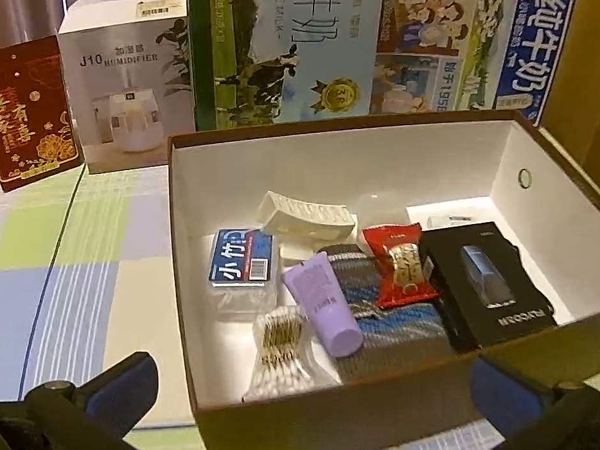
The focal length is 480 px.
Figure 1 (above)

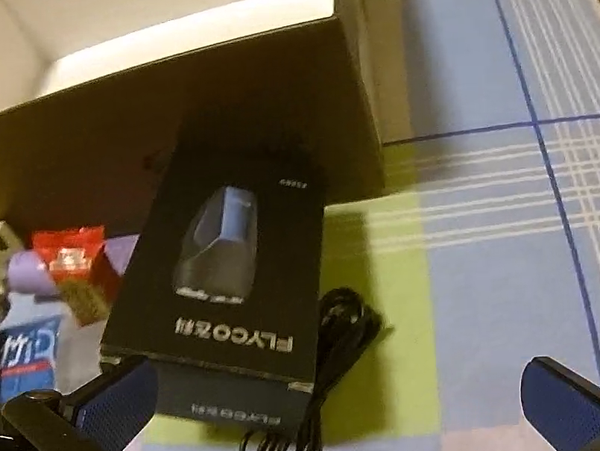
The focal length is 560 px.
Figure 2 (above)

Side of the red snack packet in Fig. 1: right.
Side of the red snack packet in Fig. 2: left.
